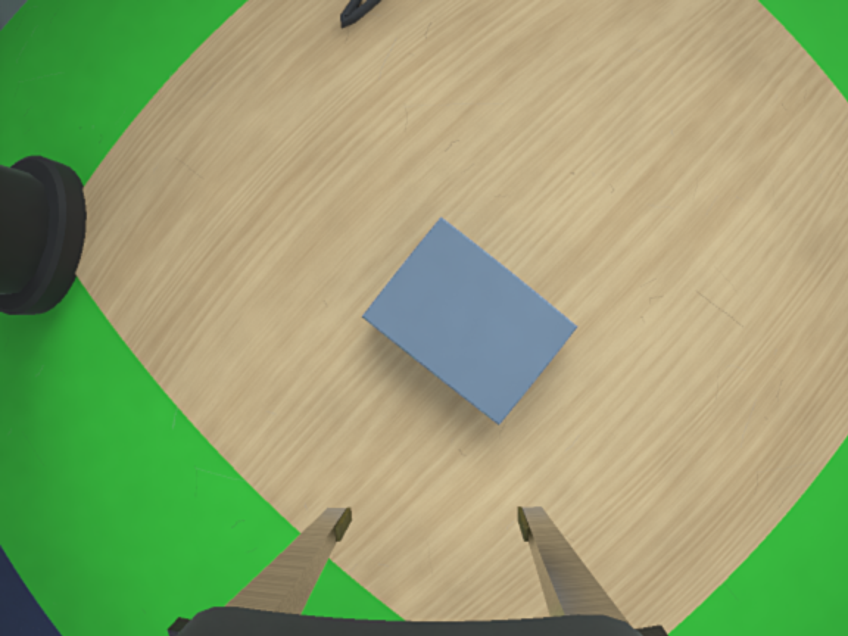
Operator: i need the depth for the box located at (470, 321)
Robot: 7.2 in.
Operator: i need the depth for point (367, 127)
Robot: 7.8 in.
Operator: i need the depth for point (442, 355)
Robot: 7.2 in.
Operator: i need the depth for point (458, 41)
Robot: 7.8 in.
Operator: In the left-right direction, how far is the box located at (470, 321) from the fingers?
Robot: Right 0.5 in.
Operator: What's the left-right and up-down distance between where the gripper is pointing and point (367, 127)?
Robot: Left 1.3 in, up 6.1 in.
